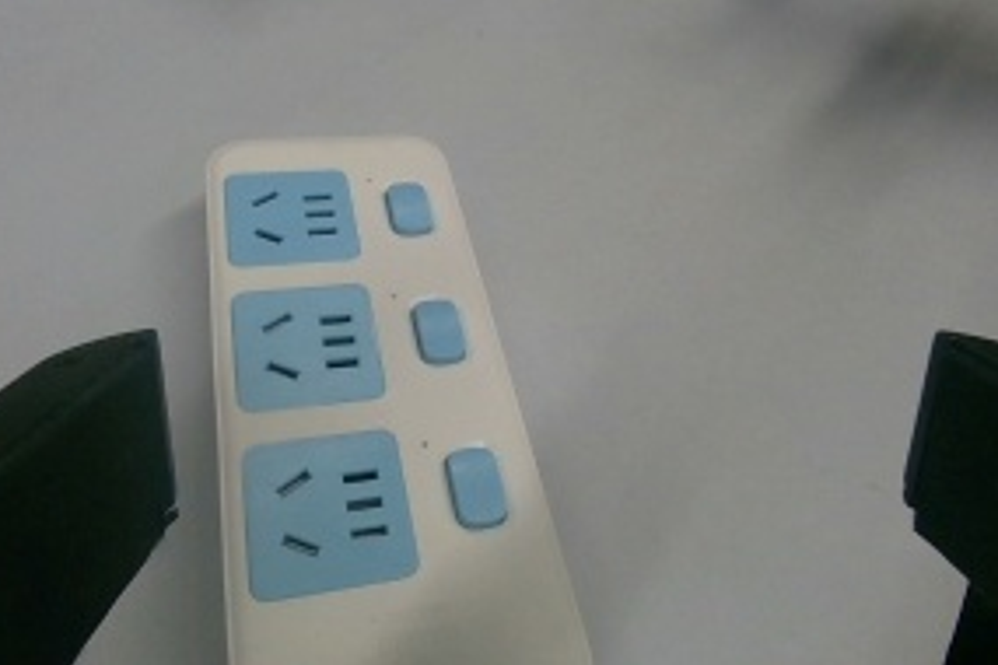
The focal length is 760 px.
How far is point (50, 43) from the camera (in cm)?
27.7
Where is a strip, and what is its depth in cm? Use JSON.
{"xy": [376, 425], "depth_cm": 17.7}
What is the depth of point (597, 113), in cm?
30.3
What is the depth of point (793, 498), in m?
0.21
